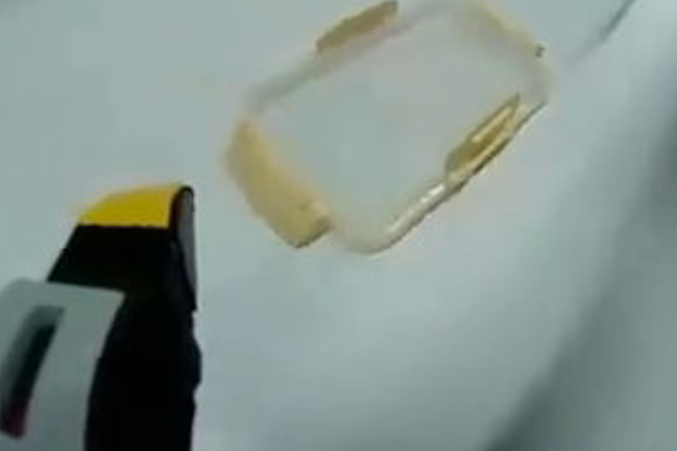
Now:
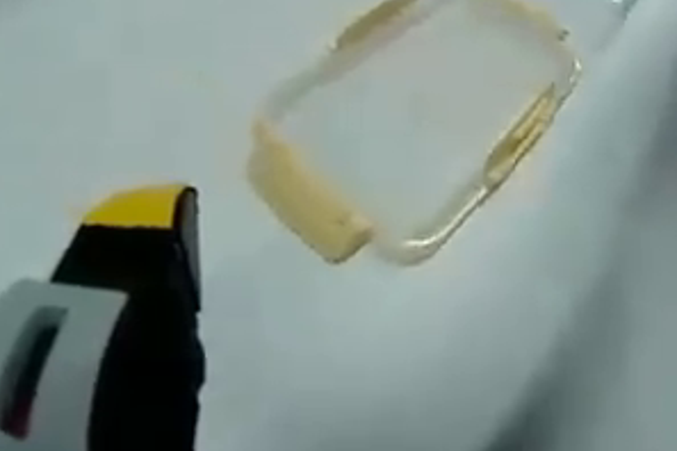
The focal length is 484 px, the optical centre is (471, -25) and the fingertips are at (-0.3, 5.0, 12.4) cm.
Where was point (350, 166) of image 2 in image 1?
[320, 160]
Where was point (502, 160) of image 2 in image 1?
[463, 163]
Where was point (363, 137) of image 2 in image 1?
[334, 135]
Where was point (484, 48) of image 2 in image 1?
[459, 60]
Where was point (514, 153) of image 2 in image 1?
[476, 157]
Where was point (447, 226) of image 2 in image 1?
[407, 221]
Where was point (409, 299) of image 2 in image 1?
[364, 285]
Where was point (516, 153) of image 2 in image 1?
[478, 158]
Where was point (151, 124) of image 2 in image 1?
[142, 116]
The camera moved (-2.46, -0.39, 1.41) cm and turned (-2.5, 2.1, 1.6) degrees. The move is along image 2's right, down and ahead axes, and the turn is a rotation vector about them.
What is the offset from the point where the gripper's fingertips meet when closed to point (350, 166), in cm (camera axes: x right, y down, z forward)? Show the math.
In image 1: (320, 160)
Lens distortion: too large to triangulate
Estimated depth ≈ 20.7 cm
Right of the camera ≈ -5.6 cm
Down from the camera ≈ 8.8 cm
From the fingertips = (right, down, depth) − fingertips = (-5.6, 8.8, 20.7) − (-0.3, 5.0, 12.4) = (-5.3, 3.8, 8.3) cm
Would closing now pinch that exact spot? no
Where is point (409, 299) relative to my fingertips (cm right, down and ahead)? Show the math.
In image 1: (364, 285)
Lens distortion: too large to triangulate
Estimated depth ≈ 16.3 cm
Right of the camera ≈ -2.5 cm
Down from the camera ≈ 13.1 cm
From the fingertips = (right, down, depth) − fingertips = (-2.5, 13.1, 16.3) − (-0.3, 5.0, 12.4) = (-2.2, 8.1, 3.9) cm
Would closing now pinch that exact spot? no
